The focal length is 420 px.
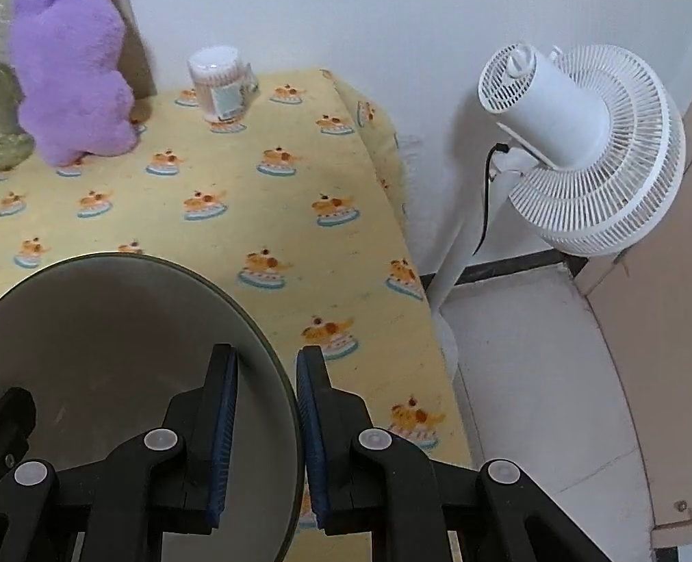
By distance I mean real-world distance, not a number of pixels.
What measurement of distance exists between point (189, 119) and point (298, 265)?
0.747ft

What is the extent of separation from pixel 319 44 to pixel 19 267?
42.2 centimetres

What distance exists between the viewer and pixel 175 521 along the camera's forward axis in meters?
0.064

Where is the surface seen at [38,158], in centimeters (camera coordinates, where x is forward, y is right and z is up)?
(38.1, -35.4, 14.2)

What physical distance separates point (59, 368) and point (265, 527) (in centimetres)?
9.4

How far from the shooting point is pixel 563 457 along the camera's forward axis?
93.5cm

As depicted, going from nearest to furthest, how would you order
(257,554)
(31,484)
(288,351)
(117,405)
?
1. (31,484)
2. (257,554)
3. (117,405)
4. (288,351)

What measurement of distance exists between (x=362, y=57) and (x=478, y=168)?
339 millimetres

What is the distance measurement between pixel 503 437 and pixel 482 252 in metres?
0.475

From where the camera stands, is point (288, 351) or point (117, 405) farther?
point (288, 351)

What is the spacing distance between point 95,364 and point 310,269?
0.691 ft

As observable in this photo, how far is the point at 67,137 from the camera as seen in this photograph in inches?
13.30

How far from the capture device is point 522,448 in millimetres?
948

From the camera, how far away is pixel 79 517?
0.060 m

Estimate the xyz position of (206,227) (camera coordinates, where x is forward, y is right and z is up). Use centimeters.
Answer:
(34.2, -11.8, 4.5)

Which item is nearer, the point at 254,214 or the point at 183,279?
the point at 183,279

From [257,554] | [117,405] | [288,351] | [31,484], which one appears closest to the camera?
[31,484]

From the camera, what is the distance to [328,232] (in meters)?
0.348

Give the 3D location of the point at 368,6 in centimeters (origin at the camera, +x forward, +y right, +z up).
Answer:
(42.8, 4.1, 32.3)

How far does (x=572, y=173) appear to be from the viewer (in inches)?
18.05

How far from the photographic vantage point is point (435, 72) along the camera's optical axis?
1.748 feet

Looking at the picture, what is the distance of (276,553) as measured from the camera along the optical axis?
0.088 meters

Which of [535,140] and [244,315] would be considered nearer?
[244,315]
